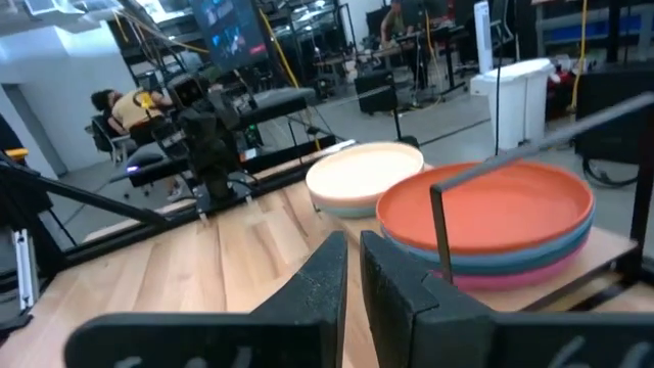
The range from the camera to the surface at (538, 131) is 264 cm.
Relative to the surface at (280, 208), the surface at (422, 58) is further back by 367 cm.
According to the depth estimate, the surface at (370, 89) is 446 cm from the camera.
